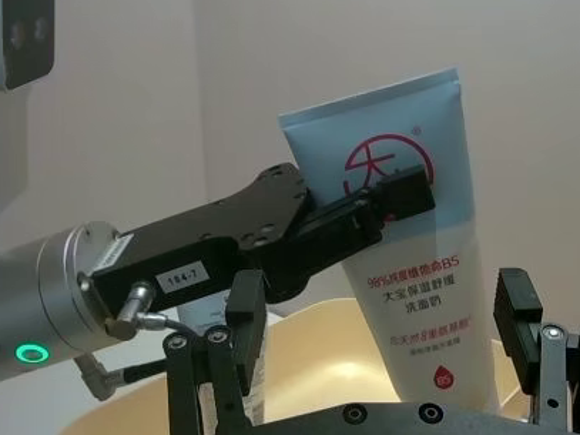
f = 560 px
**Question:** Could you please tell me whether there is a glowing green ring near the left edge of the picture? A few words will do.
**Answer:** Yes, there is.

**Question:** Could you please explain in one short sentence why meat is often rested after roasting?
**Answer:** Resting helps the meat keep more of its juices when it is cut.

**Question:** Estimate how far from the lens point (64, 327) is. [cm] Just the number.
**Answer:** 24.5

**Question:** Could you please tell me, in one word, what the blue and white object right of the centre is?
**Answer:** Tube

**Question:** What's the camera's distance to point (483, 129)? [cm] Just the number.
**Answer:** 49.9

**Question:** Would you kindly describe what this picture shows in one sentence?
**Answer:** A black robotic gripper on a silver arm holds a blue and white tube with red and dark Chinese writing, with a pale yellow container behind it.

